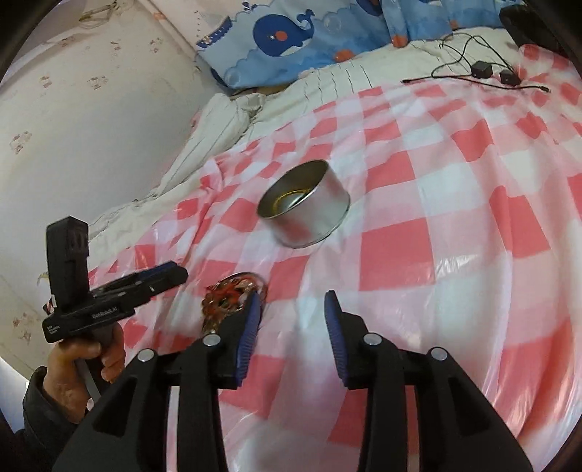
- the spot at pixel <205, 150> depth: 68.8 cm.
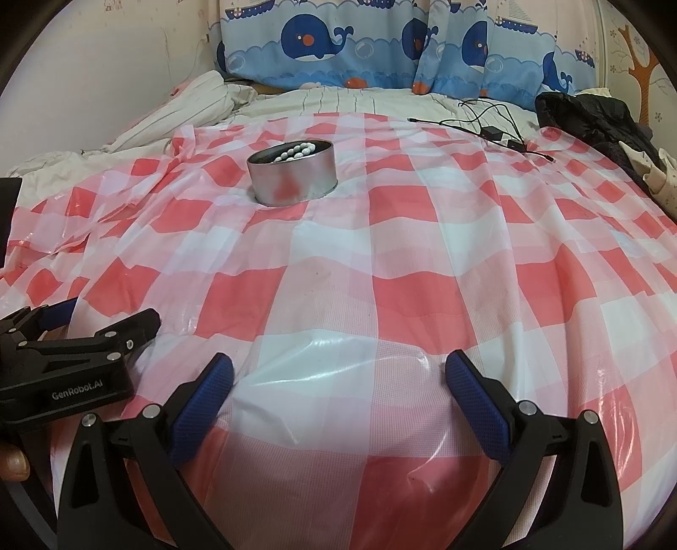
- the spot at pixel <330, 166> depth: 24.9 cm.
